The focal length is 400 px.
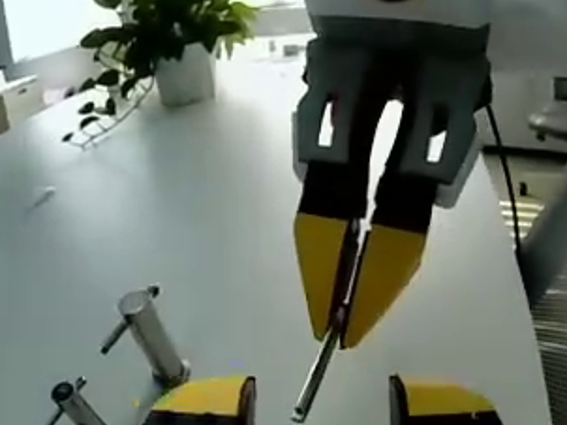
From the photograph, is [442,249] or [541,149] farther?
[541,149]

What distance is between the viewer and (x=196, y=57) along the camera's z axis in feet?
2.491

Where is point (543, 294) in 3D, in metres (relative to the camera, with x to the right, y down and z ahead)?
(0.204, 0.067, 0.262)

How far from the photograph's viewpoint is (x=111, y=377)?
235 millimetres

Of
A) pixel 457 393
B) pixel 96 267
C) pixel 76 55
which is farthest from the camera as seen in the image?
pixel 76 55

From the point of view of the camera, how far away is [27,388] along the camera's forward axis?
22.3cm

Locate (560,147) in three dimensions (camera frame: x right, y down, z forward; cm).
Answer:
(170.6, -39.8, 201.2)

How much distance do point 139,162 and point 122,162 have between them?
33 mm

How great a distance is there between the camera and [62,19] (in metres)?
2.909

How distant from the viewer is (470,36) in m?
0.135

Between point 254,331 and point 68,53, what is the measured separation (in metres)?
3.685

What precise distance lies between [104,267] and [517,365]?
1.125 ft

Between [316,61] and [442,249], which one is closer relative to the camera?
[316,61]

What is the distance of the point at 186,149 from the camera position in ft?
1.906

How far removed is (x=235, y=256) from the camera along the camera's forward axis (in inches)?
13.37

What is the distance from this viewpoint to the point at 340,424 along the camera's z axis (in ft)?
0.637

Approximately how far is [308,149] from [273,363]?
14.3 cm

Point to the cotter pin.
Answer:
(318,375)
